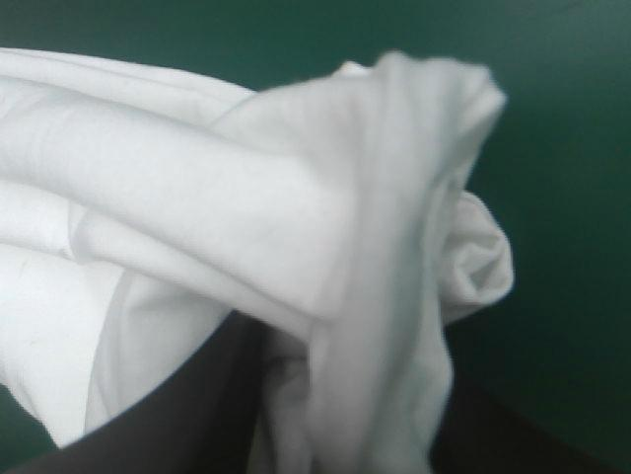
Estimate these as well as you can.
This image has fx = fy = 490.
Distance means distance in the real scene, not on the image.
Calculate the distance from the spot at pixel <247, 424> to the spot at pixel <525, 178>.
8 cm
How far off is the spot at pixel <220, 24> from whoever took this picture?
14 cm
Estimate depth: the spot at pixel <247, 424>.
10 cm
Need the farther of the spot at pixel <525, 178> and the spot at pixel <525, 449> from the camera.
the spot at pixel <525, 178>
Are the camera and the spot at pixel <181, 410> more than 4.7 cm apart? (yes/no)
yes
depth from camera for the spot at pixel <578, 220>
10 cm
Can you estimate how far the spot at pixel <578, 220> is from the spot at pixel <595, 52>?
3 cm
